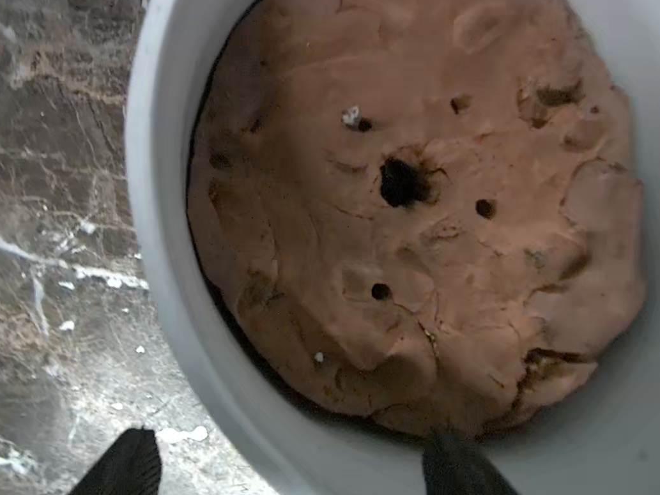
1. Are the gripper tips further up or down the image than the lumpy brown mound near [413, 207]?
The gripper tips are further down in the image.
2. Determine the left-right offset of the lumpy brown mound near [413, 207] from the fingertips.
From here, 4.4 cm right.
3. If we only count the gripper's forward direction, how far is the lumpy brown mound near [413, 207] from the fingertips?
Still 7.5 cm.
